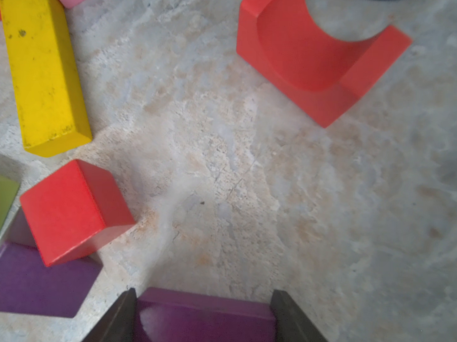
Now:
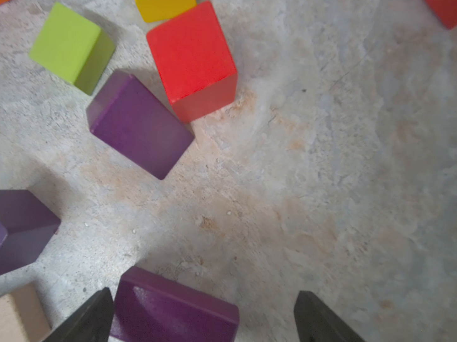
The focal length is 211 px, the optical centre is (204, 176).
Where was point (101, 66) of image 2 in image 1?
[5, 207]
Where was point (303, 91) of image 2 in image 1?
[202, 203]
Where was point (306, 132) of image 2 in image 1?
[211, 245]
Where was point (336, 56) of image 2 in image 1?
[227, 165]
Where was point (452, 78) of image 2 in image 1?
[337, 172]
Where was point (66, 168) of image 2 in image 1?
out of view
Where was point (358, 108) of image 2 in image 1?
[257, 213]
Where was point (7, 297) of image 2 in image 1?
out of view
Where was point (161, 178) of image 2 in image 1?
[72, 316]
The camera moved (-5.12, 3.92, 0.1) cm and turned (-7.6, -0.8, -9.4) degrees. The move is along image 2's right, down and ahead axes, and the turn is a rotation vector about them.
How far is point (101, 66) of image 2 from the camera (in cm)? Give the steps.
Same point in image 1: (5, 207)
Lens distortion: small, but non-square pixels can throw off triangulation
Estimated depth ≈ 11.7 cm
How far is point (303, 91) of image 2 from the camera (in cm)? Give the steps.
Same point in image 1: (202, 203)
Lens distortion: small, but non-square pixels can throw off triangulation
Estimated depth ≈ 10.8 cm
